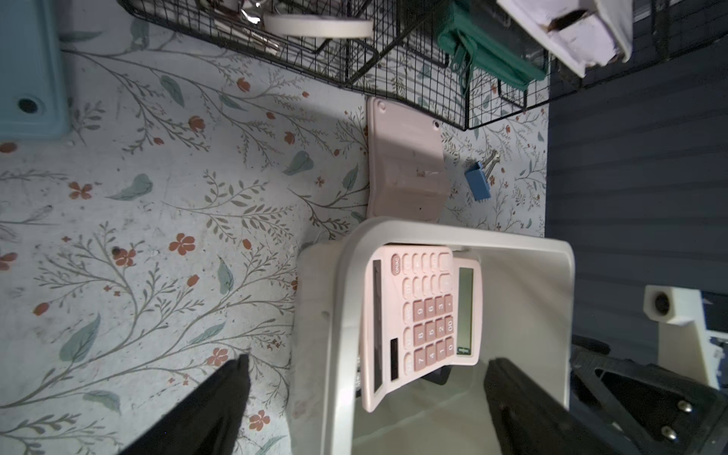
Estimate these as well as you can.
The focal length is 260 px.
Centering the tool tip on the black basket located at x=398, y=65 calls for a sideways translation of 4.5 cm to the right.
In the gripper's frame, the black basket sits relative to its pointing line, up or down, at 11.4 cm up.
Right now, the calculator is 13.0 cm from the gripper tips.
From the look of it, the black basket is 32.7 cm from the camera.
